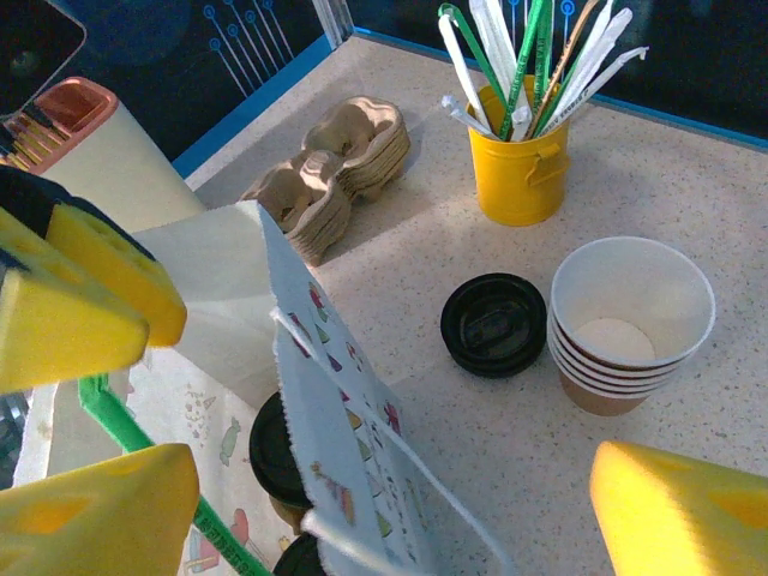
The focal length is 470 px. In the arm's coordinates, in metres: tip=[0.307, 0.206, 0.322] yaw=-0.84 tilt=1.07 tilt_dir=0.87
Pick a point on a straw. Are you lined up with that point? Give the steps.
Straw: at (100, 401)
Where the gripper would land if lowered vertically: (495, 568)
Gap right in the image ≈ -0.089 m
Gap up in the image ≈ 0.026 m
Image right, in the arm's axes = (cos(yaw), sin(yaw)) = (cos(-0.84), sin(-0.84)) = (0.667, -0.745)
Image up, in the arm's axes = (-sin(yaw), cos(yaw)) = (0.745, 0.667)
Move = gap right × image right + gap up × image up = -0.089 × (0.667, -0.745) + 0.026 × (0.745, 0.667) = (-0.040, 0.084) m
Target = tip + move = (0.307, 0.206) + (-0.040, 0.084) = (0.267, 0.290) m
Length of the move = √((-0.040)² + 0.084²) = 0.093 m
Lined up (within 0.02 m)? 0.093 ≥ 0.02, so no
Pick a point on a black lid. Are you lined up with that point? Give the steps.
Black lid: at (495, 317)
Where the gripper would land if lowered vertically: (495, 568)
Gap right in the image ≈ 0.027 m
Gap up in the image ≈ 0.192 m
Image right, in the arm's axes = (cos(yaw), sin(yaw)) = (cos(-0.84), sin(-0.84)) = (0.667, -0.745)
Image up, in the arm's axes = (-sin(yaw), cos(yaw)) = (0.745, 0.667)
Move = gap right × image right + gap up × image up = 0.027 × (0.667, -0.745) + 0.192 × (0.745, 0.667) = (0.161, 0.108) m
Target = tip + move = (0.307, 0.206) + (0.161, 0.108) = (0.468, 0.314) m
Length of the move = √(0.161² + 0.108²) = 0.194 m
Lined up (within 0.02 m)? 0.194 ≥ 0.02, so no
